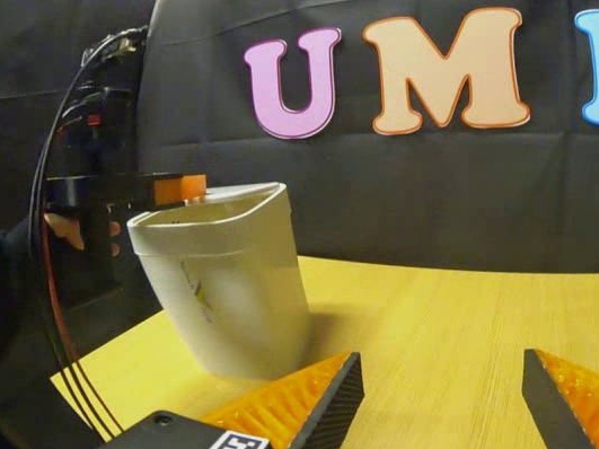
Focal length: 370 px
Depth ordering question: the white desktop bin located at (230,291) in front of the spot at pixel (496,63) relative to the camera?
yes
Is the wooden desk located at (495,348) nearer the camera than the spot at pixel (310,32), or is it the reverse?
That would be the wooden desk located at (495,348).
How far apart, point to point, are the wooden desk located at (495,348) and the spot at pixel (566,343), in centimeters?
Close to 10.8 cm.
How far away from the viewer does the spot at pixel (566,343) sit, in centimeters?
I'd say 40.0 cm.
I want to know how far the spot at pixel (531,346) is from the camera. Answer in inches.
The camera is 16.6 in from the spot at pixel (531,346).
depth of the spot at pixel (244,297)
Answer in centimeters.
Approximately 43.4 cm.
